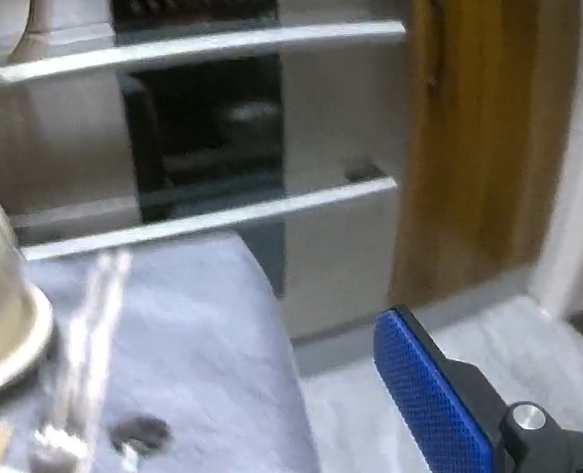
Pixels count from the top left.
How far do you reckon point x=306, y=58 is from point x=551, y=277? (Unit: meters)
Roughly 0.781 meters.
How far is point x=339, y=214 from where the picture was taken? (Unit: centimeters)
Roughly 70.7 centimeters.
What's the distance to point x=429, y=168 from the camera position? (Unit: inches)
Roughly 29.1 inches.
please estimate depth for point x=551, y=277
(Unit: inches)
Roughly 39.3 inches.
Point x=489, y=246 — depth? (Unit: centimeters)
Roughly 91.0 centimeters.
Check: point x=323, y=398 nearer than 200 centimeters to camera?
Yes.
